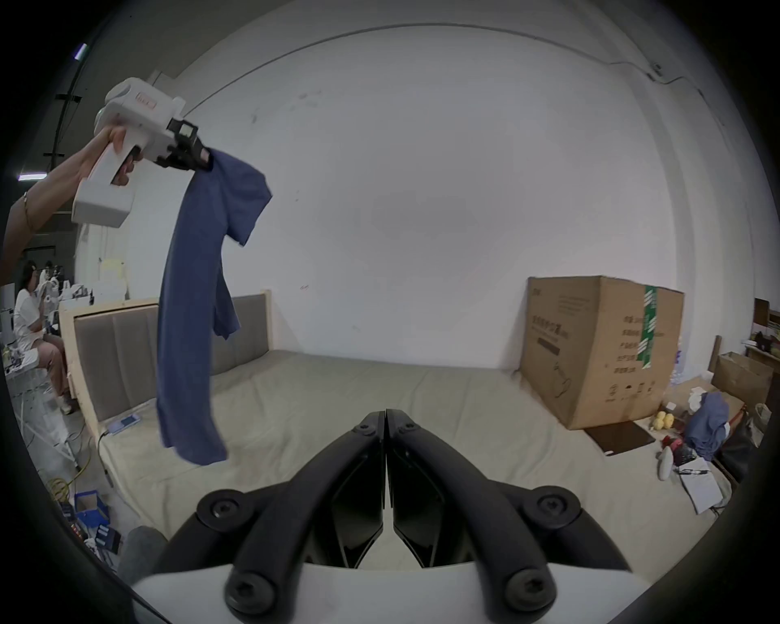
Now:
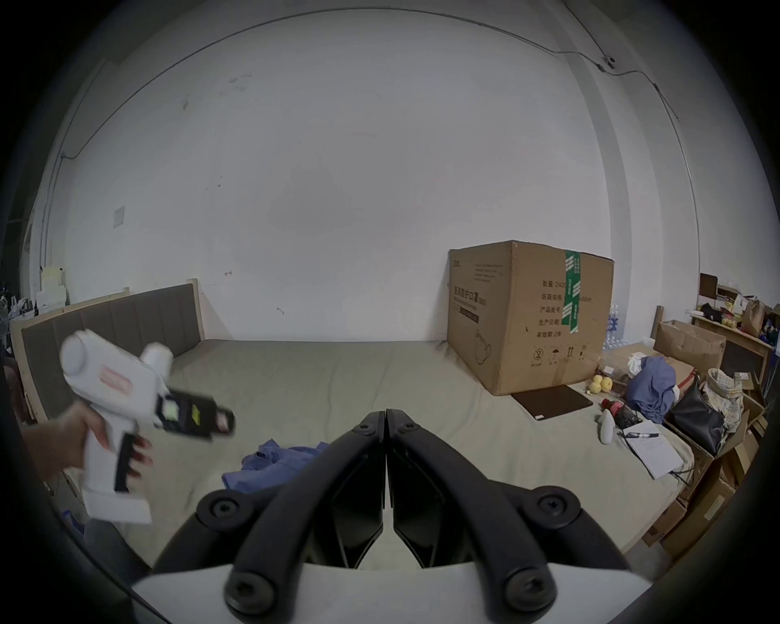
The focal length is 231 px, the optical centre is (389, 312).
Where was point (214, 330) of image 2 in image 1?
[285, 342]
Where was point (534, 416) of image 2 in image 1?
[604, 451]
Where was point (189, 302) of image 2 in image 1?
[260, 311]
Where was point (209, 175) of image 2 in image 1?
[284, 190]
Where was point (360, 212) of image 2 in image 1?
[441, 236]
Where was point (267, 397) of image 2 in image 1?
[347, 417]
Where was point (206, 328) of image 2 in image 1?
[276, 338]
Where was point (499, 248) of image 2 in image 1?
[586, 282]
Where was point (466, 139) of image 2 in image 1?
[541, 163]
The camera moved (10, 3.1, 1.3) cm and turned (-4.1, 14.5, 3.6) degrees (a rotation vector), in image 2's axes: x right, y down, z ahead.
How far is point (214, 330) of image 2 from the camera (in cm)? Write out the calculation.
In image 1: (285, 342)
Lens distortion: too large to triangulate
Depth ≈ 115.2 cm
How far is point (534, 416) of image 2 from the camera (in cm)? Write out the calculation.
In image 1: (604, 451)
Lens distortion: too large to triangulate
Depth ≈ 54.1 cm
